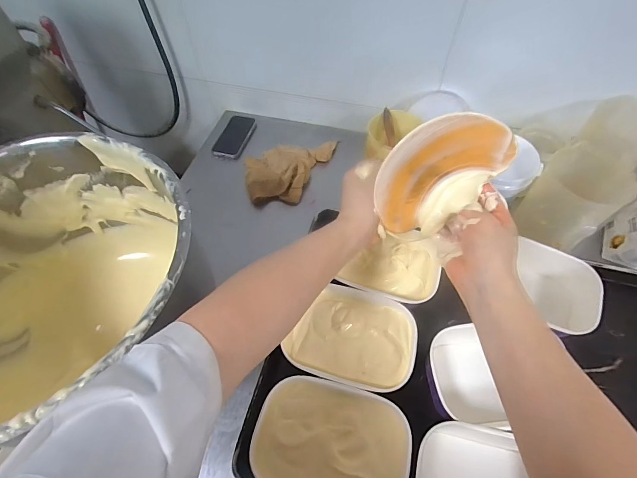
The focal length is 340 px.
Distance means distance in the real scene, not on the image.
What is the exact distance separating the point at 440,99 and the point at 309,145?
0.34 m

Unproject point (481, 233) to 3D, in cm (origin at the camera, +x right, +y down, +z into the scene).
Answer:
(15.9, -0.5, 33.0)

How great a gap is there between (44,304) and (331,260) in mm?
504

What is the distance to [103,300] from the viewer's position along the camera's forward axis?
598 mm

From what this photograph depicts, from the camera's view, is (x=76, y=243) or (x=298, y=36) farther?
(x=298, y=36)

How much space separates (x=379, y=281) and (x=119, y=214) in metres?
0.44

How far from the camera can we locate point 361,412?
0.38 m

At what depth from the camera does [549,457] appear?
0.25m

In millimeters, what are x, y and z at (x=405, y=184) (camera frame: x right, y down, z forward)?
(95, -59, 365)

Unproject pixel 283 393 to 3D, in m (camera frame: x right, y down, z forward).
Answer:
(-0.040, 0.177, 0.385)

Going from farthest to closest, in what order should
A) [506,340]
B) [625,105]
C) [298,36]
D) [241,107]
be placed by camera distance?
[241,107] → [298,36] → [625,105] → [506,340]

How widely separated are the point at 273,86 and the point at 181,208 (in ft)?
2.08

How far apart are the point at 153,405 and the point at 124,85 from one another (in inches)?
42.97

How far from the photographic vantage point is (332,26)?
2.837ft

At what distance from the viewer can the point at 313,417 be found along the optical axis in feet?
1.24

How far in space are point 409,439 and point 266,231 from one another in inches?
19.82

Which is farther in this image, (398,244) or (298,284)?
(398,244)

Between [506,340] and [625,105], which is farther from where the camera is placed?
[625,105]

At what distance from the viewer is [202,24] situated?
78.6 cm

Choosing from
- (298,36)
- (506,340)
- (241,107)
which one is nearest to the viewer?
(506,340)

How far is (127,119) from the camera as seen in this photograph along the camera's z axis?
3.548 ft

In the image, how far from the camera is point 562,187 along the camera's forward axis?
0.56 metres

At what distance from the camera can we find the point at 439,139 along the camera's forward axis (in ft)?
1.11
